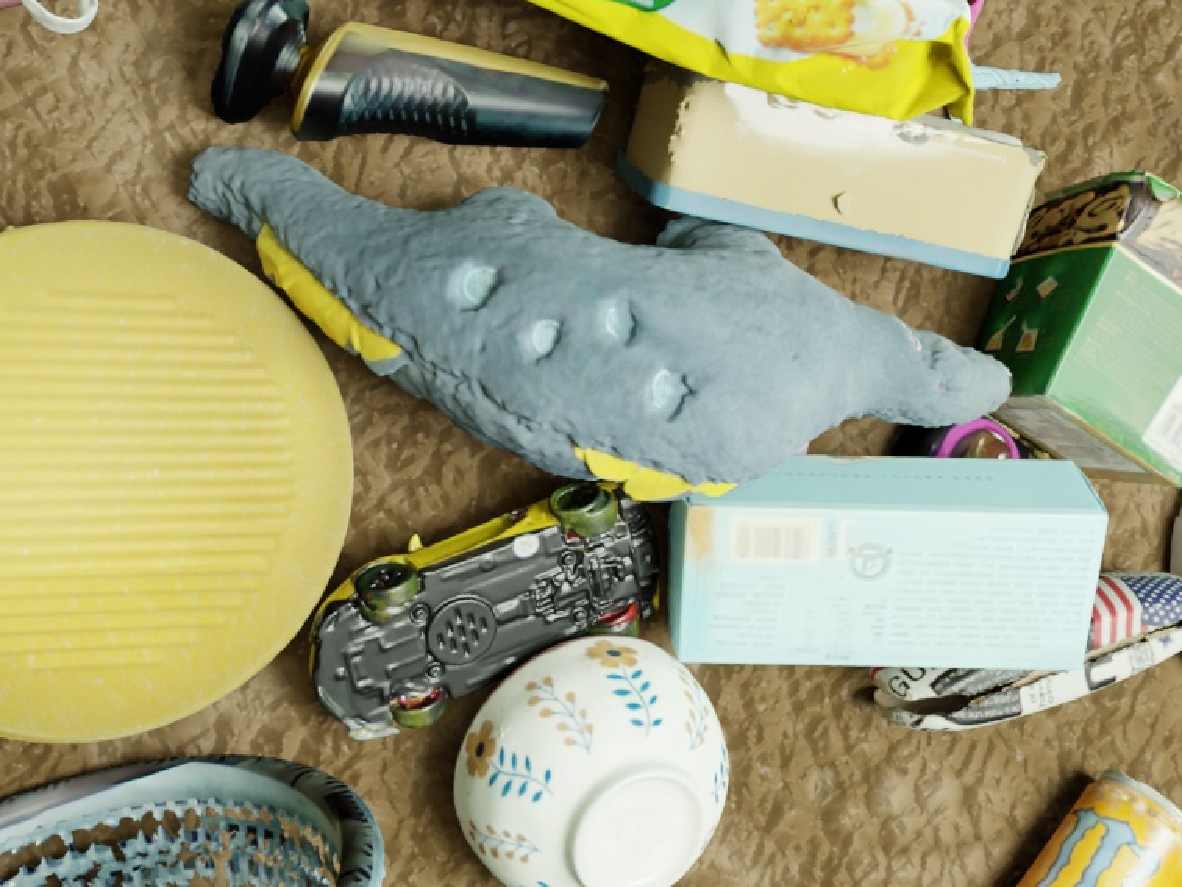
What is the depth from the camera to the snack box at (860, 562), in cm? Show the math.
Opposite edges: (668, 559), (1100, 565)
Physical span across the view ≈ 18.0 cm
Span in the image = √((1100 − 668)² + (565 − 559)²) = 432 px
Focal length ≈ 1430 px
Depth = focal length × physical span / span in the image = 1430 × 18.0 / 432 = 59.6 cm
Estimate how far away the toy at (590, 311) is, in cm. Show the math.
Opposite edges: (263, 270), (1010, 394)
Physical span across the view ≈ 29.7 cm
Span in the image = √((1010 − 263)² + (394 − 270)²) = 757 px
Depth = focal length × physical span / span in the image = 1430 × 29.7 / 757 = 56.1 cm
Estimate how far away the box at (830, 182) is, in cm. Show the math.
Opposite edges: (632, 128), (1029, 209)
Physical span across the view ≈ 17.5 cm
Span in the image = √((1029 − 632)² + (209 − 128)²) = 405 px
Depth = focal length × physical span / span in the image = 1430 × 17.5 / 405 = 61.8 cm
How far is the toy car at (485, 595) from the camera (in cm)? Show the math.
Opposite edges: (313, 681), (651, 525)
Physical span across the view ≈ 15.2 cm
Span in the image = √((651 − 313)² + (681 − 525)²) = 372 px
Depth = focal length × physical span / span in the image = 1430 × 15.2 / 372 = 58.4 cm
